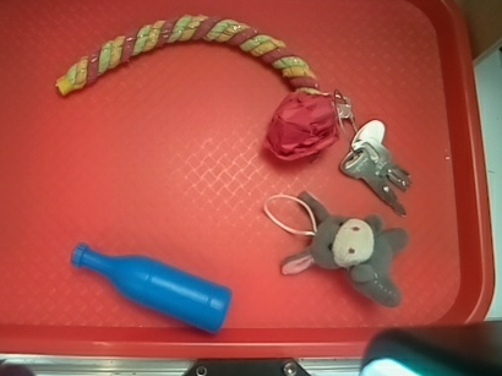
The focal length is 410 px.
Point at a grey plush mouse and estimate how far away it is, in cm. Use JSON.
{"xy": [354, 246], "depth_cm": 25.8}
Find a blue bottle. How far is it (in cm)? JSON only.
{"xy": [157, 288], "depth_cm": 26.3}
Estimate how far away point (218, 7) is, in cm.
31.7
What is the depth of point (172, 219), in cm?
29.5
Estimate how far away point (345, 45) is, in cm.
31.6
